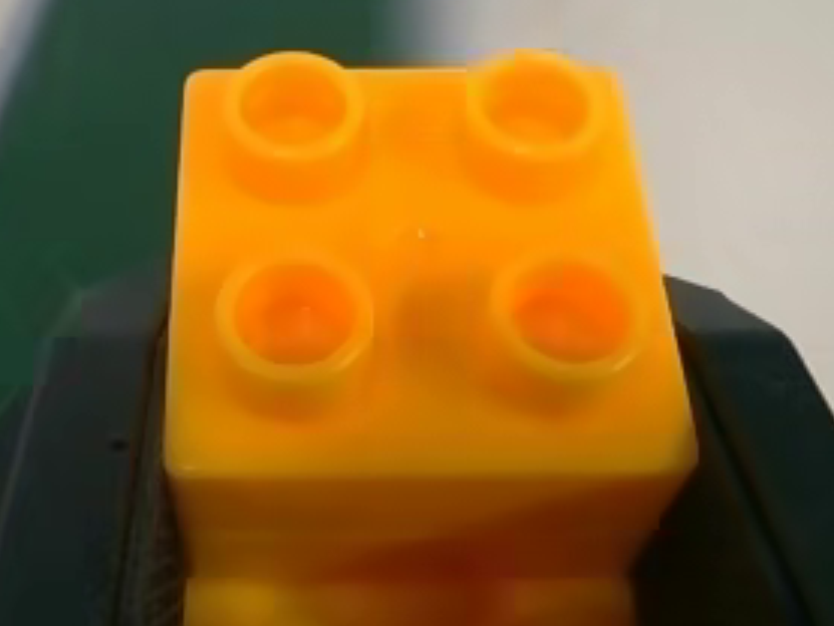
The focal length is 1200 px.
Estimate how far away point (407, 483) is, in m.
0.068
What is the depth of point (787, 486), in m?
0.064
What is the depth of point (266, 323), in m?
0.072
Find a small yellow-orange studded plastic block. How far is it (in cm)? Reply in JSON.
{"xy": [426, 371], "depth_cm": 7.1}
